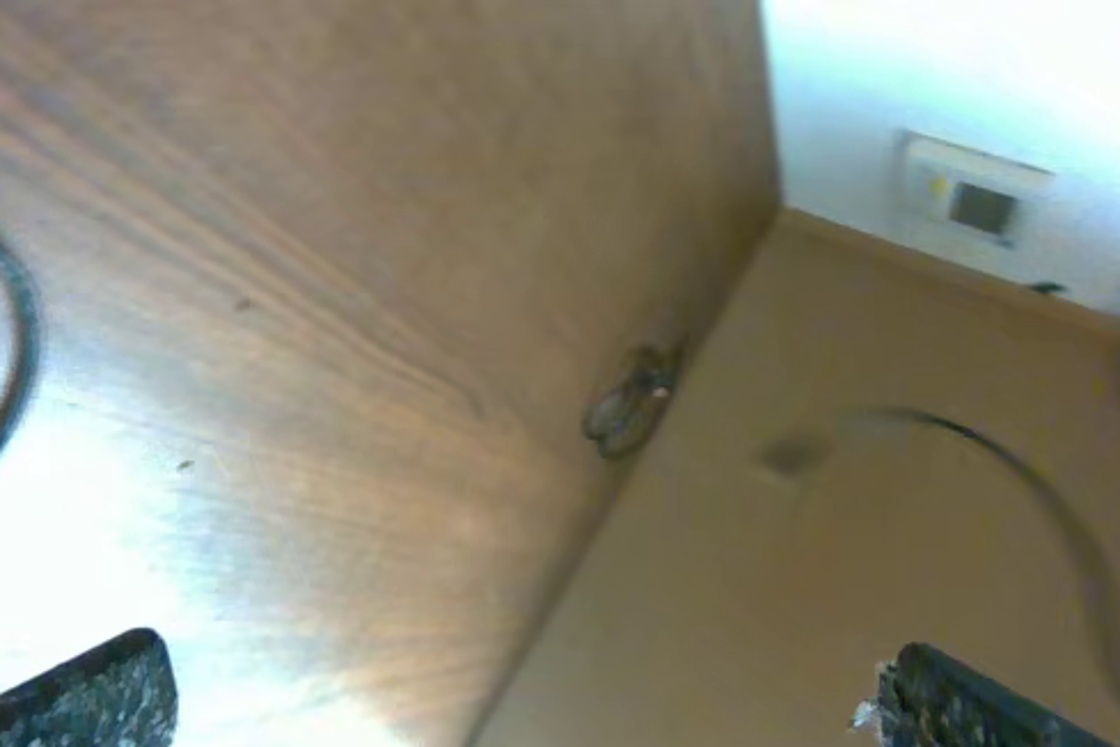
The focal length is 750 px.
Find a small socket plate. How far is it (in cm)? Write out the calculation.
Location: (974, 195)
Edges: (906, 177), (1033, 214)
Span in the image = sqrt((1033 - 906)**2 + (214 - 177)**2) = 132 px
Actual span ~ 12.1 cm
Depth = focal length * actual span / span in the image = 750 * 12.1 / 132 = 68.8 cm
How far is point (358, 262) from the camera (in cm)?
38.0
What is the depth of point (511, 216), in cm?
47.2
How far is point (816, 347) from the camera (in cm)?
91.2
